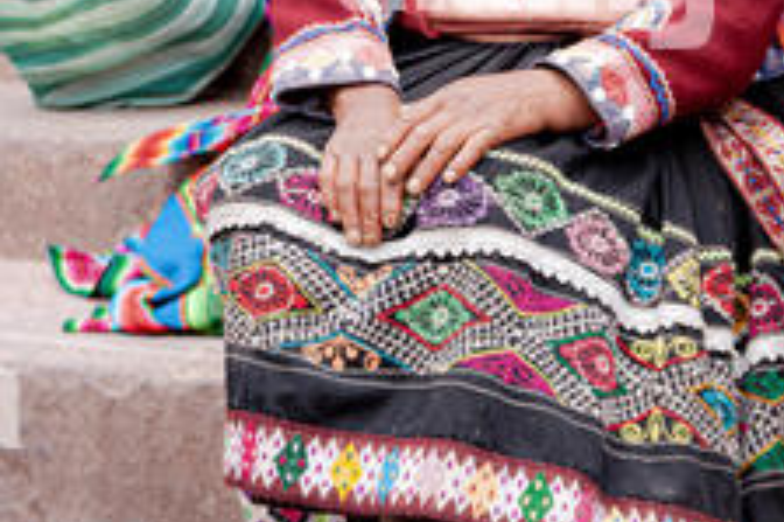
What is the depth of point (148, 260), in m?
3.180
